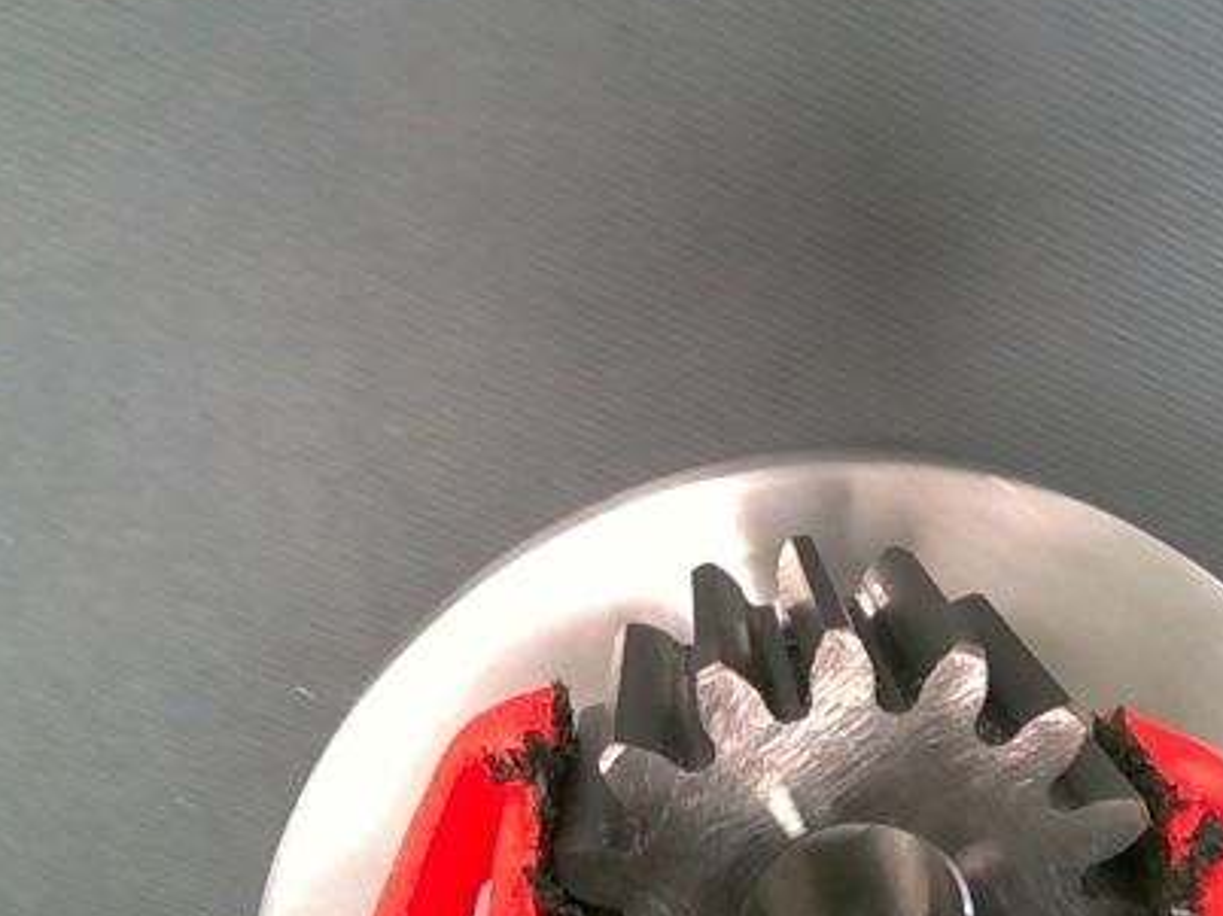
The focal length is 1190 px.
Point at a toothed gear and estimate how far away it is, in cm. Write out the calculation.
Position in the image: (810, 713)
Edge pixels: (566, 826), (1088, 888)
Apparent size = sqrt((1088 - 566)^2 + (888 - 826)^2) = 526 px
Actual size ≈ 3.6 cm
Depth = focal length * actual size / apparent size = 1190 * 3.6 / 526 = 8.1 cm
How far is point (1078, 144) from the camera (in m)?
0.127
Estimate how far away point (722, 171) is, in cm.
12.4
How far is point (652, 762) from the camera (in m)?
0.079
